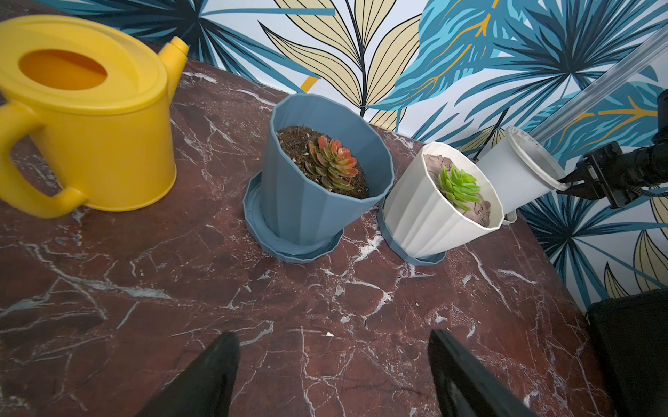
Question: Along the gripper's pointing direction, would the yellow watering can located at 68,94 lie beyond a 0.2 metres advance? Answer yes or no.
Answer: no

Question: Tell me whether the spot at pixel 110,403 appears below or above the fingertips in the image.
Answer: below

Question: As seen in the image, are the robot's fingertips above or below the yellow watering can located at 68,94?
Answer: below

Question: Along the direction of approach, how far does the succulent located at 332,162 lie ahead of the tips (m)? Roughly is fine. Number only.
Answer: 0.18

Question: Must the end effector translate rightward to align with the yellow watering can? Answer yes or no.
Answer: no

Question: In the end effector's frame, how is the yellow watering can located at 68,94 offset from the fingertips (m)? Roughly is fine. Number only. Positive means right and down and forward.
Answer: [-0.17, -0.08, 0.10]

